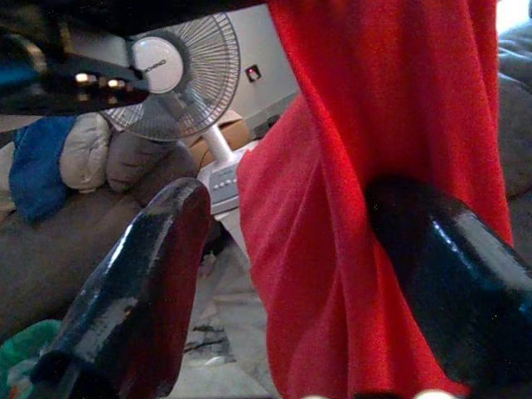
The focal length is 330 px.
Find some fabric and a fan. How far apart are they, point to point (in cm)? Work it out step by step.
Fabric: pixel (84, 155), depth ≈ 110.4 cm
Fan: pixel (189, 60), depth ≈ 74.8 cm
Gap across the image ≈ 46.5 cm
Depth gap = 110.4 - 74.8 = 35.6 cm
Straight-line distance = √(gap across the image² + depth gap²) = √(46.5² + 35.6²) = 58.6 cm
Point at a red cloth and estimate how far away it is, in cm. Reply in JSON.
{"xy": [396, 75], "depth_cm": 7.7}
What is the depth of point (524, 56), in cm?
40.0
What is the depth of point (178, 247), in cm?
7.0
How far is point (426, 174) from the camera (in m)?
0.087
